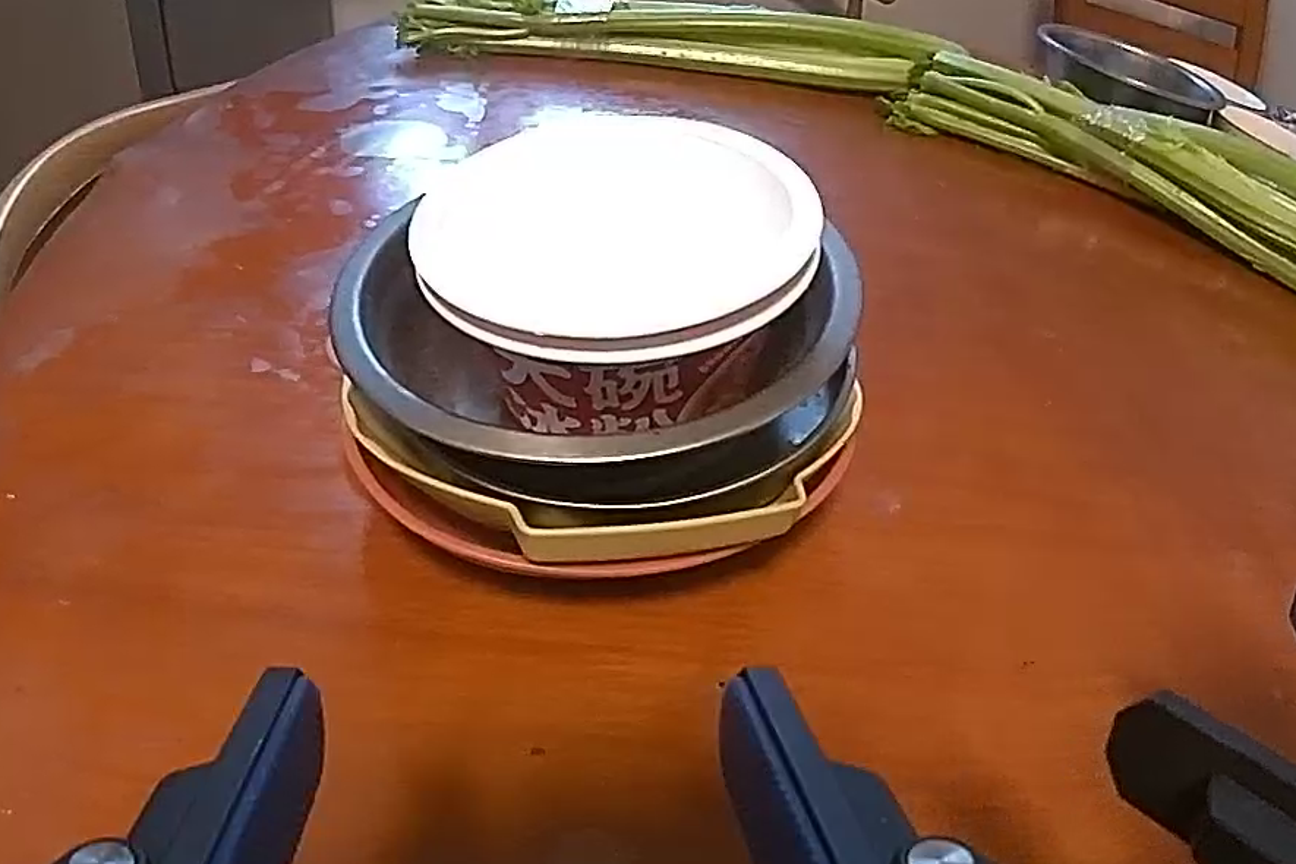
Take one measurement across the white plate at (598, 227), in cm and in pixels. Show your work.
True span ≈ 10.7 cm
Edges: (409, 229), (822, 229)
Apparent span = 822 − 409 = 413 px
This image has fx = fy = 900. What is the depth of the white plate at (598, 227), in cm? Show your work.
Depth = focal length × true span ÷ apparent span = 900 × 10.7 ÷ 413 = 23.3 cm
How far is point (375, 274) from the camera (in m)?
0.252
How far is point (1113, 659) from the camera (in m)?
0.226
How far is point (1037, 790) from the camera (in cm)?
19.7
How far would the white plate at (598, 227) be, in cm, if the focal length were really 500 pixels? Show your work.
Depth = focal length × true span ÷ apparent span = 500 × 10.7 ÷ 413 = 13.0 cm
